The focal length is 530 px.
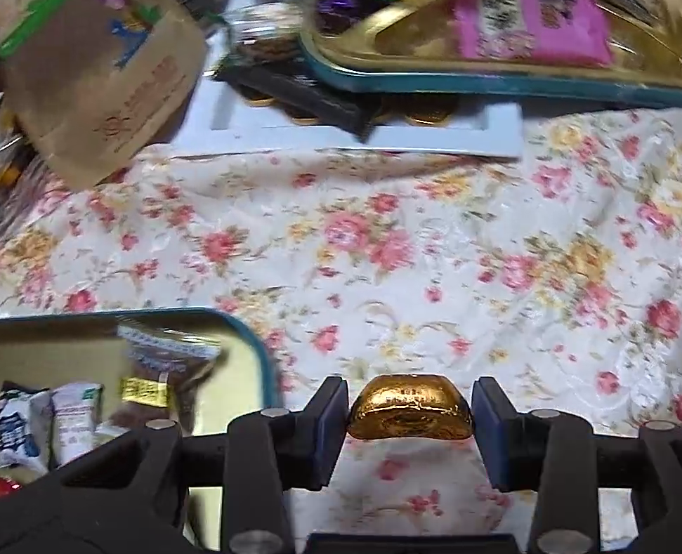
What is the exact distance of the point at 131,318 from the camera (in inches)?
11.40

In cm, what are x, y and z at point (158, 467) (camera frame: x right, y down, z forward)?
(-3.2, 3.2, 8.2)

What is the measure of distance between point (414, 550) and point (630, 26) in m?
0.38

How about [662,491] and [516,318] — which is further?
[516,318]

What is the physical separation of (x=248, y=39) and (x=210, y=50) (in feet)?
0.23

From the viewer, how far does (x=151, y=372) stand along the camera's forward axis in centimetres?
27.2

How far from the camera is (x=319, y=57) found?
12.08 inches

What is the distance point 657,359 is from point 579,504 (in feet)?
0.82

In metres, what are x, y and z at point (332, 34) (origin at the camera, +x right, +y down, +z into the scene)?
(-0.009, -0.152, 0.305)

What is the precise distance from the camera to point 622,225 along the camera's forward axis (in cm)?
29.9

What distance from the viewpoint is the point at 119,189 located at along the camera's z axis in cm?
33.1

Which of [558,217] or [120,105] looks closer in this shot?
[558,217]

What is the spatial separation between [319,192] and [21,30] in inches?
9.30

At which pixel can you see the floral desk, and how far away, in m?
[477, 260], 0.307 m

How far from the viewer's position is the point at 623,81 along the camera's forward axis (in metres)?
0.30

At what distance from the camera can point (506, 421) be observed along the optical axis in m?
0.10

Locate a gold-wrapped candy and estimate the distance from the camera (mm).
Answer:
(409, 409), 134 mm

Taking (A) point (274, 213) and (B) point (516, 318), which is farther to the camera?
(A) point (274, 213)

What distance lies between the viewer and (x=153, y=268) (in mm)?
336
